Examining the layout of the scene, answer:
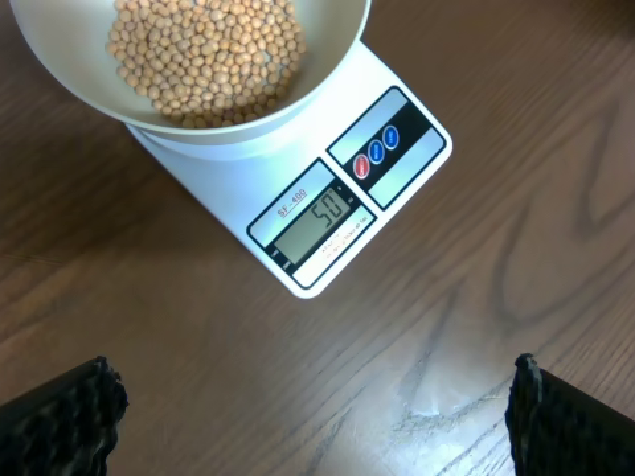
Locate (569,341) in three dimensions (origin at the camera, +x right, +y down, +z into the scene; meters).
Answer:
(0.178, 0.073, 0.300)

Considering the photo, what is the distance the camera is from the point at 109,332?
0.271 metres

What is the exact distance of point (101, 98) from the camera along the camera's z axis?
21.6 centimetres

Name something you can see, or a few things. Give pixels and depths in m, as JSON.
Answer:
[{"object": "scale", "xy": [351, 185], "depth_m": 0.280}, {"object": "bowl", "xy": [336, 27], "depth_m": 0.235}]

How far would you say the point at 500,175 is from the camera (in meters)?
0.311

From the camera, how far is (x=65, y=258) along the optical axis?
274 mm

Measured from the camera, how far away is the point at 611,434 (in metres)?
0.068

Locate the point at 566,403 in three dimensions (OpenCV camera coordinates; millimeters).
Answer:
(47, 31, 80)

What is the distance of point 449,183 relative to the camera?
0.306 metres

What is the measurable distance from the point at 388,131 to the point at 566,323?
18.6 centimetres

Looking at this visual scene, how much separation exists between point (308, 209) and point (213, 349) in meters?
0.109

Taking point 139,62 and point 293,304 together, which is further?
point 293,304

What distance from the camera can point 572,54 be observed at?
33.0 centimetres

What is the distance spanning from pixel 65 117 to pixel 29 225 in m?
0.075

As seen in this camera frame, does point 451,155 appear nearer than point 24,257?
No

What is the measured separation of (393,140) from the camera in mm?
286

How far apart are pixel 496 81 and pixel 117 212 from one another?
28.7cm

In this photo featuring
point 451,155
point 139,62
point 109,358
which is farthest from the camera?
point 451,155
